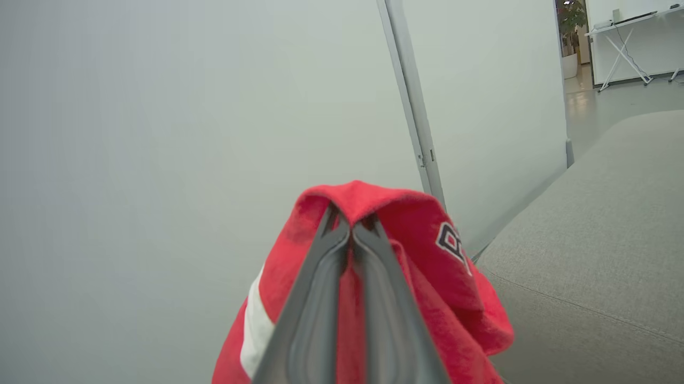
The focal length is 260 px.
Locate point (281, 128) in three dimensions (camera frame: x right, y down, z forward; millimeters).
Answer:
(-123, -112, 526)

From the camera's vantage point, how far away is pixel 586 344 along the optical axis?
1.111ft

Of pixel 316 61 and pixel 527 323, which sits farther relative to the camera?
pixel 316 61

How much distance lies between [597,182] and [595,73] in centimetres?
374.4

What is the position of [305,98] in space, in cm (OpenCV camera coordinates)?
(-7.7, -18.1, 55.1)

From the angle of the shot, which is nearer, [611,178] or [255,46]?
[255,46]

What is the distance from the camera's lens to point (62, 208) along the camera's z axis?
1.173 feet

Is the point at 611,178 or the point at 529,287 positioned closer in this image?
the point at 529,287

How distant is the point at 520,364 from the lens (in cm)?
43.6

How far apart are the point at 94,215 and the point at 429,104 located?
77.6 cm

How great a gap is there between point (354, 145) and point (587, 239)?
0.474 meters

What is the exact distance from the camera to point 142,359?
1.389 feet

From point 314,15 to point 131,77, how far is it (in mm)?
362

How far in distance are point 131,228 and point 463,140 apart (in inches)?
34.28

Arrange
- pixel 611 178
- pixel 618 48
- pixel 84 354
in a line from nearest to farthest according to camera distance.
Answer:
pixel 84 354 → pixel 611 178 → pixel 618 48

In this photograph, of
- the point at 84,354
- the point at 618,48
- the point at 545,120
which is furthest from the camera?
the point at 618,48

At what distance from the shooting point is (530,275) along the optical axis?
1.403ft

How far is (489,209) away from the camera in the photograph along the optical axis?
943 millimetres

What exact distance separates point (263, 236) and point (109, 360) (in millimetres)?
316

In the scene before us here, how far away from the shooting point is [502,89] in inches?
36.12

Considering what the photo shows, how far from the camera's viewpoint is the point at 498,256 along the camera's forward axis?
1.633ft

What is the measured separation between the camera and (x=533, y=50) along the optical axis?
1005 millimetres

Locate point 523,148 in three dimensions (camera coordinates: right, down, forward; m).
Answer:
(0.725, -0.141, 1.029)
